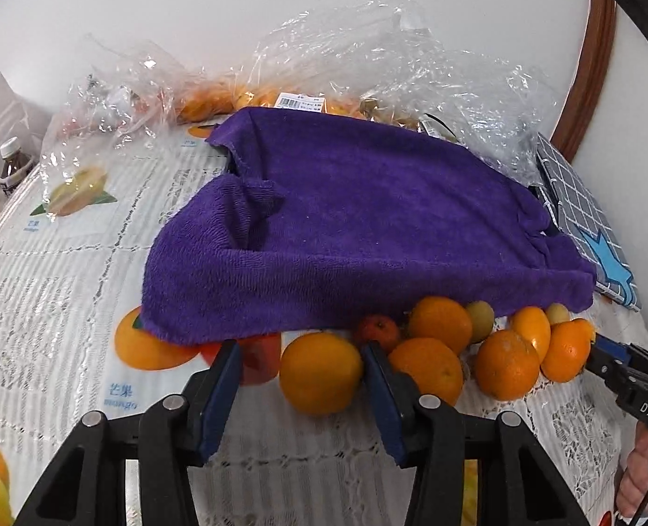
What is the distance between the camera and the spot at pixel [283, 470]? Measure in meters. Depth: 0.093 meters.
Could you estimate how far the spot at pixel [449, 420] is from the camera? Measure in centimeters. Depth: 6.6 centimeters.
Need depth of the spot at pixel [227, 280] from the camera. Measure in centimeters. Roughly 11.7 centimeters from the viewpoint.
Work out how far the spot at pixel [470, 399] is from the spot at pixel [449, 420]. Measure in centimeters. Close to 8.6 centimeters.
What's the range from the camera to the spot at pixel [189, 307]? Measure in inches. The camera is 4.7 inches from the spot at pixel [189, 307].
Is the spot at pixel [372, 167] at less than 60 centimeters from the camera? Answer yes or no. yes
